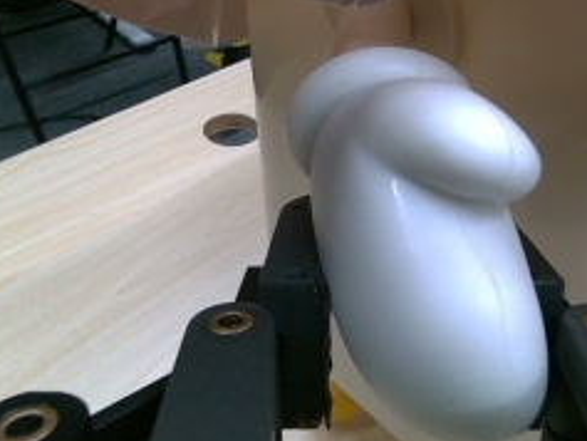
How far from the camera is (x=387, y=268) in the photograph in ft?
0.24

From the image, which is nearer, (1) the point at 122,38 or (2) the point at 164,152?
(2) the point at 164,152

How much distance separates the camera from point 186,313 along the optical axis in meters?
0.34

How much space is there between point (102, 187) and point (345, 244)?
37.8 centimetres

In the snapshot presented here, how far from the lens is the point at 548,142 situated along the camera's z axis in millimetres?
118

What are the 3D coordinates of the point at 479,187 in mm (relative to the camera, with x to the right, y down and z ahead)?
(26, -5, 74)

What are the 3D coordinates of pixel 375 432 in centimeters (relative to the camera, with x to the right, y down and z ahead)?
(4.5, 11.6, 29.2)

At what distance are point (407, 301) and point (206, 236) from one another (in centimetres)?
32.7

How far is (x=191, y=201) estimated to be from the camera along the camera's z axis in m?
0.42

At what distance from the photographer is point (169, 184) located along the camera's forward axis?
42.9 centimetres

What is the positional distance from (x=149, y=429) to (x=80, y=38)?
6.526 feet

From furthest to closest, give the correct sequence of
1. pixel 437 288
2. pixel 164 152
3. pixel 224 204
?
pixel 164 152, pixel 224 204, pixel 437 288

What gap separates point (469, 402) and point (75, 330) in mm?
307

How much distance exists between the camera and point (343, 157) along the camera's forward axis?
8.4 centimetres

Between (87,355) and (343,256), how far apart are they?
0.28 metres

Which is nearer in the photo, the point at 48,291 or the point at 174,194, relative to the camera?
the point at 48,291

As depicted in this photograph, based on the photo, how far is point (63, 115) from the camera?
1553 millimetres

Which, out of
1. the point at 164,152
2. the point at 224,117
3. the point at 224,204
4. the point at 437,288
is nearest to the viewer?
the point at 437,288

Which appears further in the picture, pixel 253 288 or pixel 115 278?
pixel 115 278

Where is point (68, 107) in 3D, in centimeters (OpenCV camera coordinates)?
(-63.3, -32.0, 157.9)

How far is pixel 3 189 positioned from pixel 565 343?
1.420 ft

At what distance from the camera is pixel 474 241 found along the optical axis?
0.241 ft

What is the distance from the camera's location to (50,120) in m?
1.53
